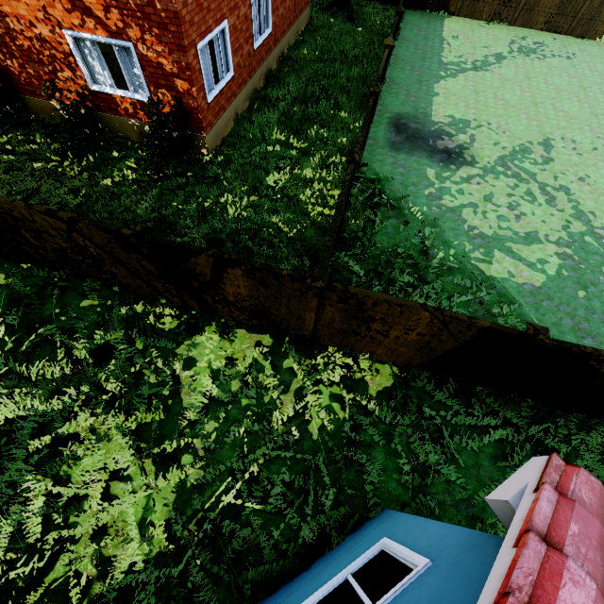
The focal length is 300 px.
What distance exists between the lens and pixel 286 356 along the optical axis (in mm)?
6586

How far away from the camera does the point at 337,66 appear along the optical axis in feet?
45.3

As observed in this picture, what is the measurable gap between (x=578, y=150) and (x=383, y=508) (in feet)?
47.8

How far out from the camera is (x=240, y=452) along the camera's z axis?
223 inches

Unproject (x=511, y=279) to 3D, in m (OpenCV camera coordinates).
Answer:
(5.67, -0.60, 8.15)

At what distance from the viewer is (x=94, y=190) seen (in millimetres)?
8898

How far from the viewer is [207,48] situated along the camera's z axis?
8.38 meters

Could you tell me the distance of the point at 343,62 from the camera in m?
13.9

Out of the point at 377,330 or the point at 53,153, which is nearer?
the point at 377,330

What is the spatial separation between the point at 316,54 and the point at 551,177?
1160 centimetres

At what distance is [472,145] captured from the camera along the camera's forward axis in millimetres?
11352

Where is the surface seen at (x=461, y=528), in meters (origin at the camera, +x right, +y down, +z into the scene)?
(1.57, 2.24, 2.98)

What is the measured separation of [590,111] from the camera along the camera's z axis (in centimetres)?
1323

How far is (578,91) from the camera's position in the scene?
14.2 m

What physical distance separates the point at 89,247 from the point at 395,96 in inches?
522

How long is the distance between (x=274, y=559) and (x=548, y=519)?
4568mm

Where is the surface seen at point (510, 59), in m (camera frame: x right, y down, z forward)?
(10.75, -12.51, 15.60)

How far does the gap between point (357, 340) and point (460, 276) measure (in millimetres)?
3703

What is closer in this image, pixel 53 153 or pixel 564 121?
pixel 53 153

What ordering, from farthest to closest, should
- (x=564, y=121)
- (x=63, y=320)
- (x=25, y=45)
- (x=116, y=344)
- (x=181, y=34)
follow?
(x=564, y=121) > (x=25, y=45) > (x=181, y=34) > (x=63, y=320) > (x=116, y=344)

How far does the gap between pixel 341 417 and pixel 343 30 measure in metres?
19.5

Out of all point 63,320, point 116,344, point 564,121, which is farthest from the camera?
point 564,121

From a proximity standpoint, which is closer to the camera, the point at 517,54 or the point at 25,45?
the point at 25,45
